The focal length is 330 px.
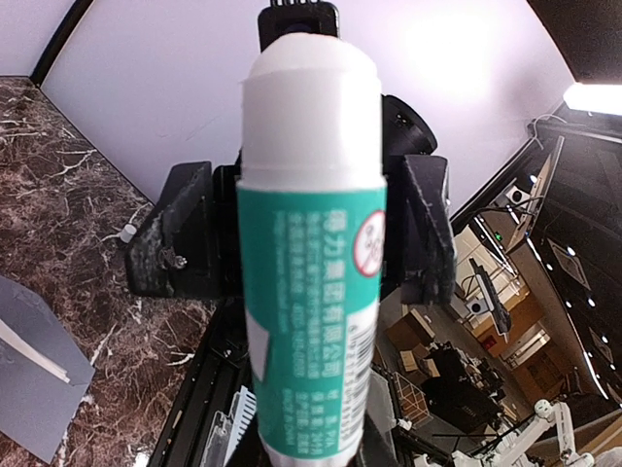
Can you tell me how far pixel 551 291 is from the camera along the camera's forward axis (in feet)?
14.464

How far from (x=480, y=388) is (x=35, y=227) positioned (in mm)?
3708

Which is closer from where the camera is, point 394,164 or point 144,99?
point 394,164

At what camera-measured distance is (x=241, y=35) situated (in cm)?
59.9

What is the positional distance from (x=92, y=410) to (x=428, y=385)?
3.460 m

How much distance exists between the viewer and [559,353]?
4.179 meters

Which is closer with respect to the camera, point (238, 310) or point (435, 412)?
point (238, 310)

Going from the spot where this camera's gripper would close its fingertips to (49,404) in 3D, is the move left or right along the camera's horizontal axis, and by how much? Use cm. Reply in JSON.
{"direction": "left", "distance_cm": 25.4}

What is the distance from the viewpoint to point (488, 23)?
55.2cm

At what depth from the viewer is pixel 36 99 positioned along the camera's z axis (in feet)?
1.741

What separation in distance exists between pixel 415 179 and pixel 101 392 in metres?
0.376

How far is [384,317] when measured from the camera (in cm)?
376.3

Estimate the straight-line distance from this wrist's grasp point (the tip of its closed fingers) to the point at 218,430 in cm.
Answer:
36.6

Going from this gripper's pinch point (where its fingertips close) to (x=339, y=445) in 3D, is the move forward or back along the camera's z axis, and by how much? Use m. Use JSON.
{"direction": "back", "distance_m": 0.037}

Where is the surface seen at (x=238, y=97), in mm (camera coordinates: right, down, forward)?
(-133, -284, 646)

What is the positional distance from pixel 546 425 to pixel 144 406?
0.892 m

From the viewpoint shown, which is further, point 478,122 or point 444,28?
point 478,122

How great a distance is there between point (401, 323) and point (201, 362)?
11.079 feet

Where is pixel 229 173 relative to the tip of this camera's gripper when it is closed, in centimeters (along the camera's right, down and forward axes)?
(-4.1, -8.6, 8.0)

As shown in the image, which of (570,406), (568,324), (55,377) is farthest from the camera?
(568,324)

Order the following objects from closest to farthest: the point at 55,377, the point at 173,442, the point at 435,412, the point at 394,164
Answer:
the point at 394,164
the point at 55,377
the point at 173,442
the point at 435,412

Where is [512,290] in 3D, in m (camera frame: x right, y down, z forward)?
(3.341, 0.884, 4.542)

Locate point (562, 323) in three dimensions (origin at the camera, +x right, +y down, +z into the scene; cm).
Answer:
(437.3, 149.2, 430.3)

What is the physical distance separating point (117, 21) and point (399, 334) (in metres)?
3.628

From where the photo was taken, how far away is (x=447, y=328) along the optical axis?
410.7 cm

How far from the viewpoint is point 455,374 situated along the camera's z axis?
2.990 metres

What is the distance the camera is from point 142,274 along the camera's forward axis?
0.299 ft
